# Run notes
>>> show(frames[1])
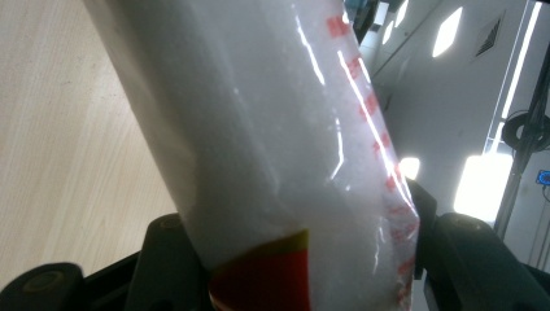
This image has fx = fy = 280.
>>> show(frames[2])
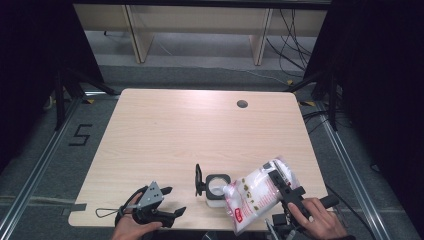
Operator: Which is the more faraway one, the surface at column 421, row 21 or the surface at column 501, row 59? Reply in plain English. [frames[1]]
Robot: When the surface at column 421, row 21 and the surface at column 501, row 59 are compared by camera distance, the farther is the surface at column 421, row 21.
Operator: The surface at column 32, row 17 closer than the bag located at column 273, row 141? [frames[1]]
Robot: no
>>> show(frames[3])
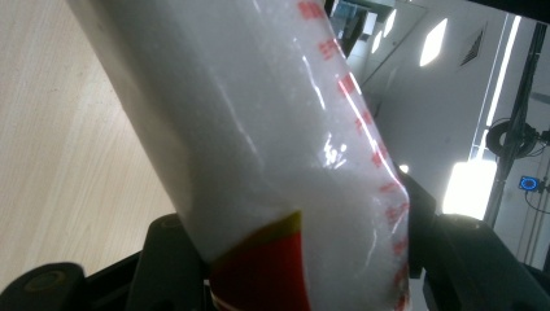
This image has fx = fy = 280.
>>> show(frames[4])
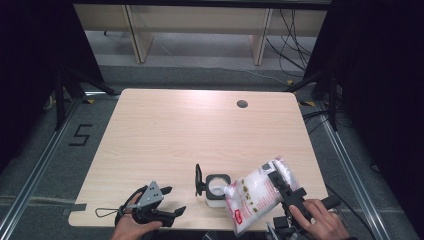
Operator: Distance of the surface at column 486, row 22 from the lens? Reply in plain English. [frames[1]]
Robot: The image puts the surface at column 486, row 22 at a depth of 8.8 ft.
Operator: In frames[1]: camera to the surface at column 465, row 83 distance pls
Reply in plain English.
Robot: The distance from the camera to the surface at column 465, row 83 is 8.9 ft.
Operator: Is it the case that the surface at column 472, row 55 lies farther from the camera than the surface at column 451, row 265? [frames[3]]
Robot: yes
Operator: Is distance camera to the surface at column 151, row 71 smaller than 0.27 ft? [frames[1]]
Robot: yes
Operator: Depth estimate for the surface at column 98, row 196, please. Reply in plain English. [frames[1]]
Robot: The surface at column 98, row 196 sits 0.9 ft from the camera.
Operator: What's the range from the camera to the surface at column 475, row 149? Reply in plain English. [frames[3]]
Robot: Relative to the camera, the surface at column 475, row 149 sits at a depth of 8.5 ft.
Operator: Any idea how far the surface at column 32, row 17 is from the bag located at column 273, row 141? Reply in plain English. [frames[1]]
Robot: The distance from the surface at column 32, row 17 to the bag located at column 273, row 141 is 0.7 ft.
